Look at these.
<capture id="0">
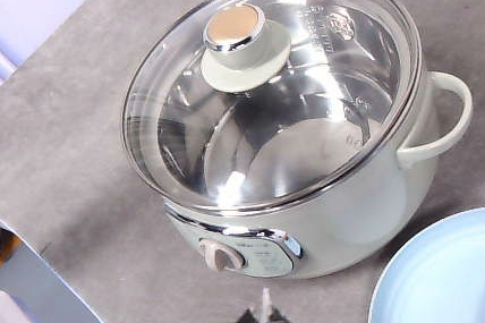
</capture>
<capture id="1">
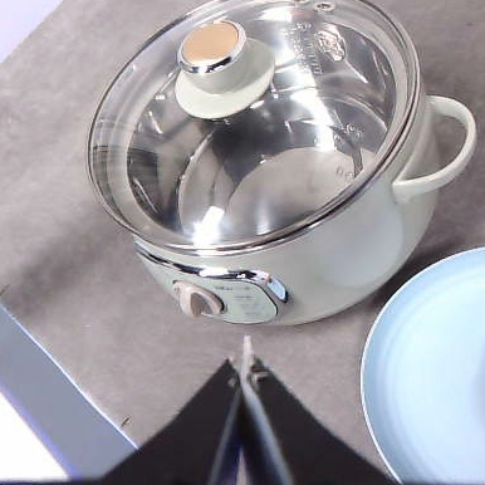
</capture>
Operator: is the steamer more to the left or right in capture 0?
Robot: Right
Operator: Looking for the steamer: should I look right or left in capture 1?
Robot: Right
